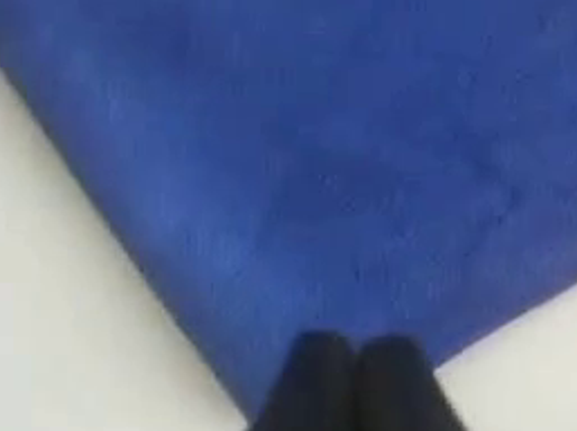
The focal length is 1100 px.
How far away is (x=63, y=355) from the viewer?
28.3 centimetres

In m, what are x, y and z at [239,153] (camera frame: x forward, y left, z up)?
(0.255, 0.011, 0.014)

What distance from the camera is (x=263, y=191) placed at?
0.256 m

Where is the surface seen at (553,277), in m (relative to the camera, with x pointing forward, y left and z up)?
(0.265, -0.064, -0.015)

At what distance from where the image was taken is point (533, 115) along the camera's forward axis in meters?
0.255

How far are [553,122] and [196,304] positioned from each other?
0.093 metres

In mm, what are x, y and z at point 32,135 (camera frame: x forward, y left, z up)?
(270, 61, 19)

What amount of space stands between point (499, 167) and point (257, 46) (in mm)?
63

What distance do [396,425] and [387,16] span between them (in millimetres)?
169

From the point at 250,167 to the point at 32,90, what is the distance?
53 millimetres

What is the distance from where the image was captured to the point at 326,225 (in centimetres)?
25.8

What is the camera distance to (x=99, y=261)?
0.904ft

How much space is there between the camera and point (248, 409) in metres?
0.269

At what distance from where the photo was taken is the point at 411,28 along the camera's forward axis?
25.2cm

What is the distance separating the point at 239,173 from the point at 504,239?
0.065 m

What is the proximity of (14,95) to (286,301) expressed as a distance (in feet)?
0.268

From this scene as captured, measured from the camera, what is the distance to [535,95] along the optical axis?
0.831 feet

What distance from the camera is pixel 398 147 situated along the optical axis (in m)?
0.256
